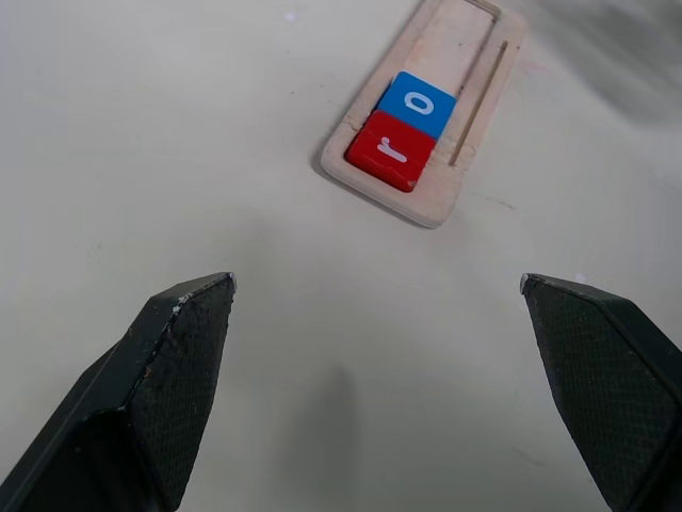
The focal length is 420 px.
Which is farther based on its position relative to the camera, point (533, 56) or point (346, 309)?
point (533, 56)

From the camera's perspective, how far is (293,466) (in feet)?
0.375

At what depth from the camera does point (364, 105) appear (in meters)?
0.185

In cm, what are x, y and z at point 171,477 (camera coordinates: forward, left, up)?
(6.7, 2.7, -3.5)

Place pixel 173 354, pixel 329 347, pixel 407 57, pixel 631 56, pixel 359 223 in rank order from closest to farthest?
pixel 173 354 < pixel 329 347 < pixel 359 223 < pixel 407 57 < pixel 631 56

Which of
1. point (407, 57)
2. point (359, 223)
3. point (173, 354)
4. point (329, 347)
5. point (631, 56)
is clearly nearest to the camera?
point (173, 354)

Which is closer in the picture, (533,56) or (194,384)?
(194,384)

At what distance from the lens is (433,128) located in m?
0.184

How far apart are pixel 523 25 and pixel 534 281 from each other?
20.9cm

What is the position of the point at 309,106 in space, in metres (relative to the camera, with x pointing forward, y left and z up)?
(0.181, 0.013, 0.065)

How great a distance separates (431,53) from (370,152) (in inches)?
3.34

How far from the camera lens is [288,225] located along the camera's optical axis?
0.498 feet

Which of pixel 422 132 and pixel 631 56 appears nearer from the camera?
pixel 422 132

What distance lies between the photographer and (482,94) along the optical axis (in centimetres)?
21.0

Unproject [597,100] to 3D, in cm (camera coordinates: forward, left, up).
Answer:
(22.7, -14.0, 8.6)

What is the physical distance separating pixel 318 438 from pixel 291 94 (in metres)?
0.138

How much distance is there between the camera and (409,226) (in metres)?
0.164

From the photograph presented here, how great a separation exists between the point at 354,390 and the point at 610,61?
9.79 inches

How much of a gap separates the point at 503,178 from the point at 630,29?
170mm

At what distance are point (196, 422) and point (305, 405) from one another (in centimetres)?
5.2

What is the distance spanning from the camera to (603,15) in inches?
10.30

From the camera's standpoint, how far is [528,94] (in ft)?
0.714

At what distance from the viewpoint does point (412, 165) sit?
172 mm
